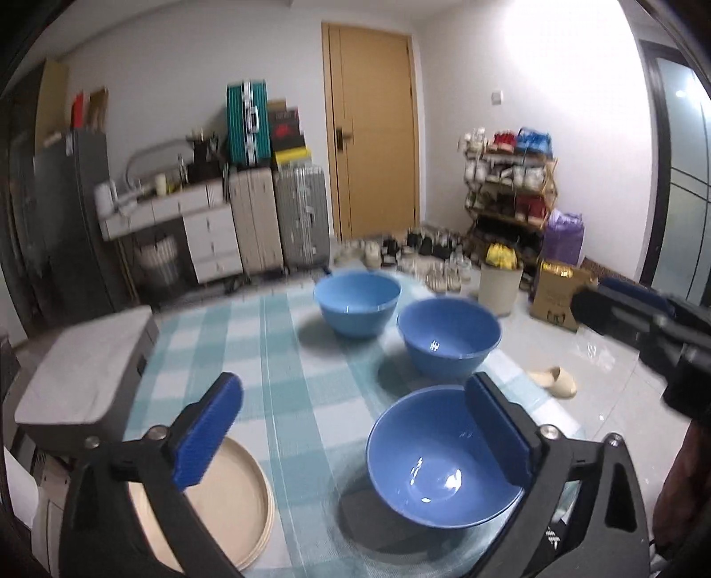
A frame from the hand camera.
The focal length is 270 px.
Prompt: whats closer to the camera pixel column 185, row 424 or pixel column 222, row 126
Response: pixel column 185, row 424

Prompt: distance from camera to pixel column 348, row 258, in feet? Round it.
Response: approx. 7 ft

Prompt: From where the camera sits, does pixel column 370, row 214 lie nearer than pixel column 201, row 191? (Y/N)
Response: N

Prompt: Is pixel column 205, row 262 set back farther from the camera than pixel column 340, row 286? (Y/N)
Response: Y

